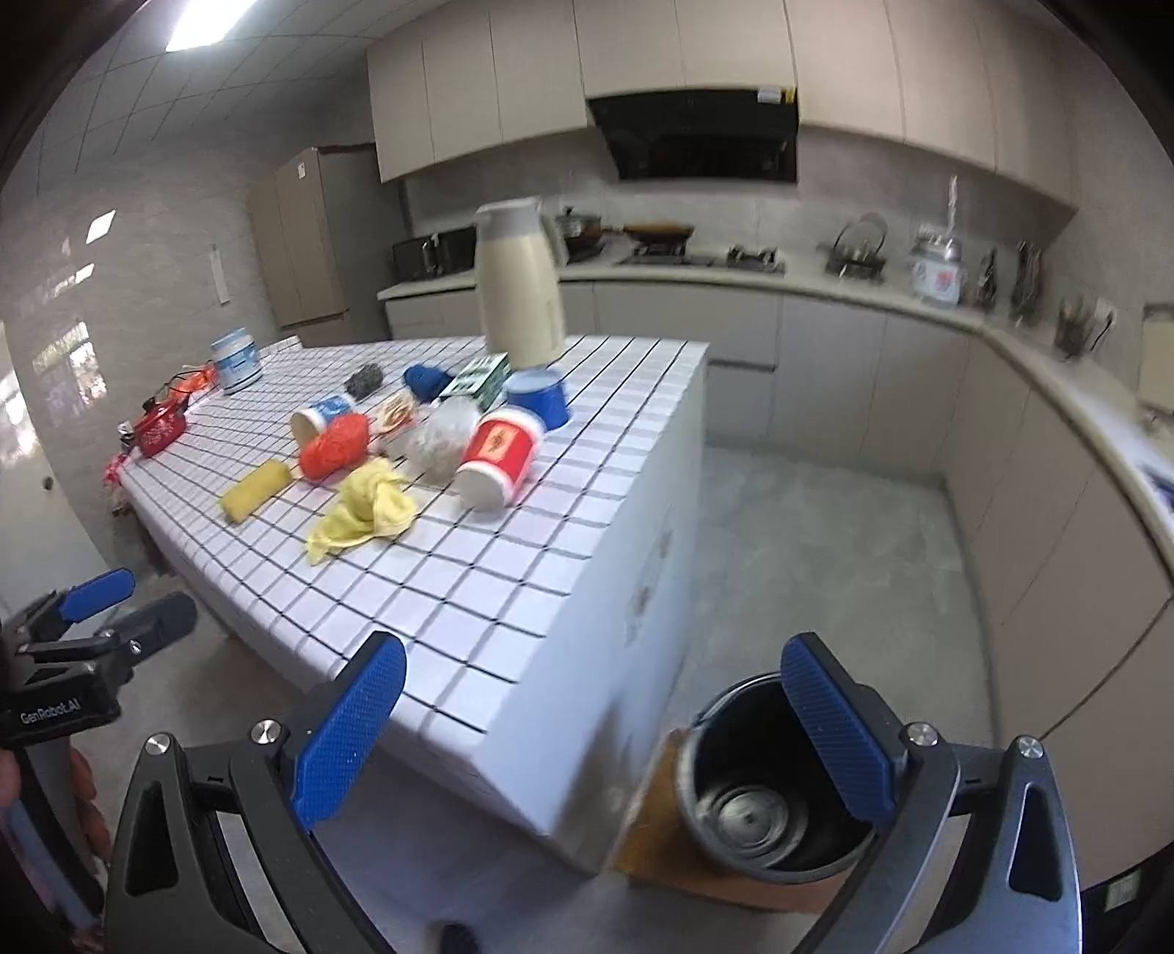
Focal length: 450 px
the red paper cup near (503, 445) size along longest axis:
0.101 m
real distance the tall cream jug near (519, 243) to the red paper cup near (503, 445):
0.361 m
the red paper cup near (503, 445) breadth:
0.056 m
